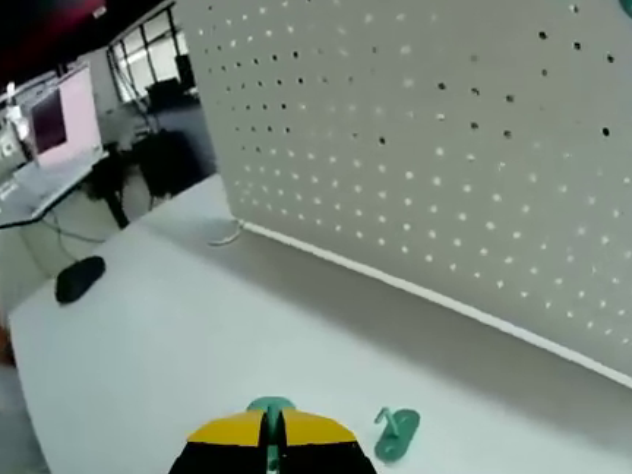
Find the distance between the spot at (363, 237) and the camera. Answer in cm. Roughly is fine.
32

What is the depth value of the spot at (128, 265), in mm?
405

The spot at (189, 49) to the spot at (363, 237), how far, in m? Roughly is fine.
0.31

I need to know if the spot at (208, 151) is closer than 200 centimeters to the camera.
nope

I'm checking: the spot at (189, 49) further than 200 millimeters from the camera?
yep

